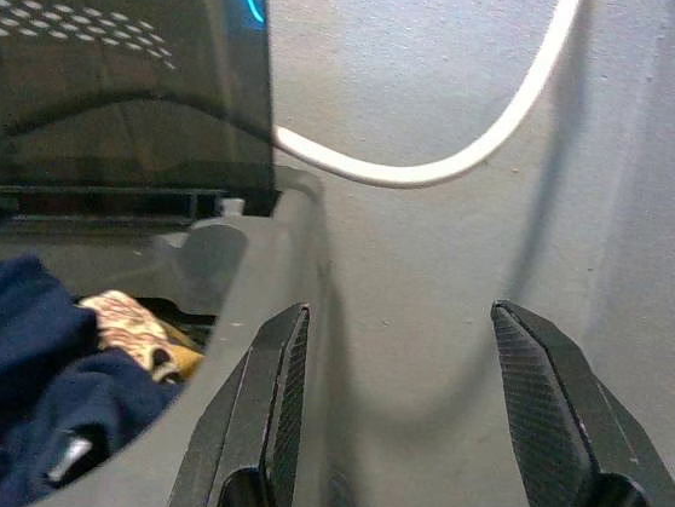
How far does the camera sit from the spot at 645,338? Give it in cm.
It's 47.5cm away.

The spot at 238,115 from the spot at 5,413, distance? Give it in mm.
That's roughly 249mm.

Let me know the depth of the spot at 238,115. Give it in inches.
The camera is 15.2in from the spot at 238,115.

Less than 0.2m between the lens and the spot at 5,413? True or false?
false

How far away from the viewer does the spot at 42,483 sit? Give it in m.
I'd say 0.231m.

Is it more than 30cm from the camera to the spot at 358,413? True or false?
true

